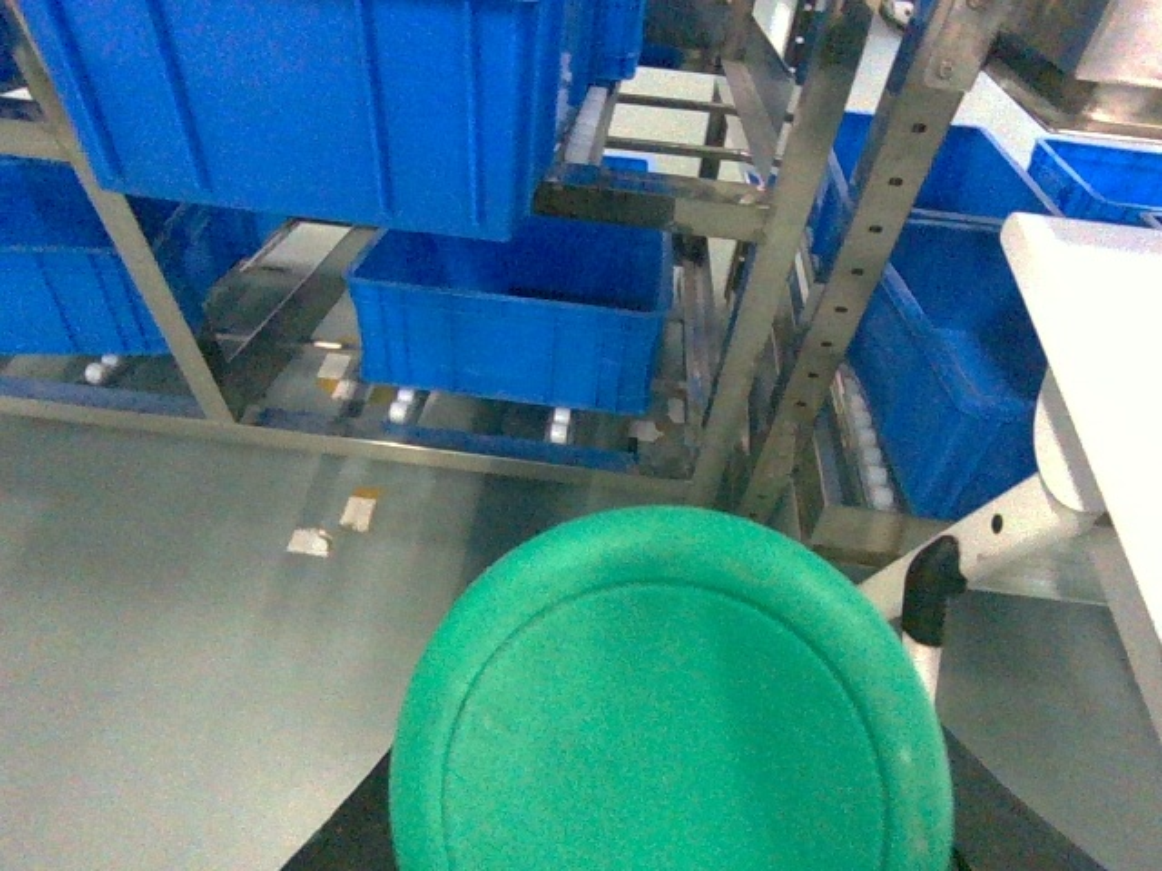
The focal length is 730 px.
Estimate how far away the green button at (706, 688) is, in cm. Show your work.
True size ~ 4.6 cm
Opposite edges: (409, 688), (923, 688)
Apparent size = 923 - 409 = 514 px
Distance from the camera = focal length * true size / apparent size = 730 * 4.6 / 514 = 6.5 cm
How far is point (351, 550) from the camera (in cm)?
117.2
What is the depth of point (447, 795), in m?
0.06
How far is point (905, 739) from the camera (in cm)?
6.1
